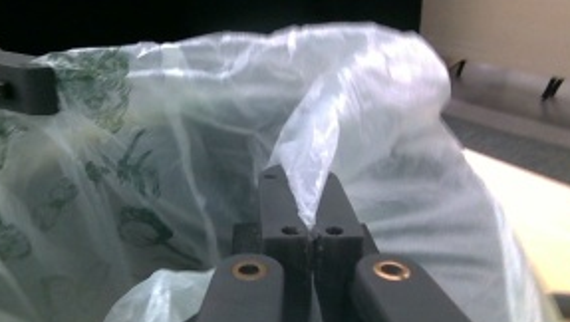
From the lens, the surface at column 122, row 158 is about 0.21 meters away.
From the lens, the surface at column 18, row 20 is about 1.12 meters away.
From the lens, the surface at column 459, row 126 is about 1.85 meters away.
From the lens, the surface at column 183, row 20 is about 1.46 meters away.
